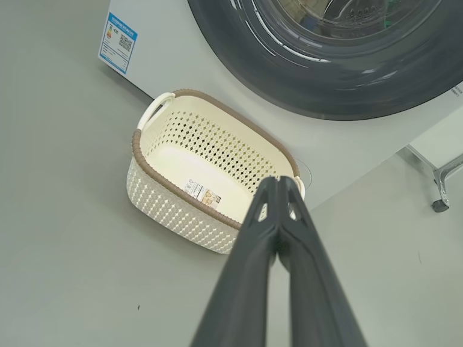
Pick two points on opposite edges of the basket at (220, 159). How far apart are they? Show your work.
Real size ≈ 23.9 cm
Edge pixels: (175, 232), (246, 119)
Size in pixels = √((246 − 175)² + (232 − 119)²) = 133 px
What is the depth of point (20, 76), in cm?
49.9
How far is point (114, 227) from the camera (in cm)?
44.4
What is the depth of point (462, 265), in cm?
102.8
